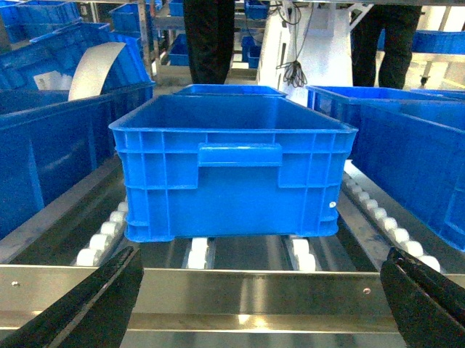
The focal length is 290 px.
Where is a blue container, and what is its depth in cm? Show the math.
Position in the image: (240, 164)
Endpoints: (123, 169), (343, 162)
Apparent size = √((343 - 123)² + (169 - 162)²) = 220 px
Actual size ≈ 29.2 cm
Depth = focal length · actual size / apparent size = 290 · 29.2 / 220 = 38.5 cm
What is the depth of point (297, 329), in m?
0.370
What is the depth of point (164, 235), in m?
0.410
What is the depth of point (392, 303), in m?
0.098
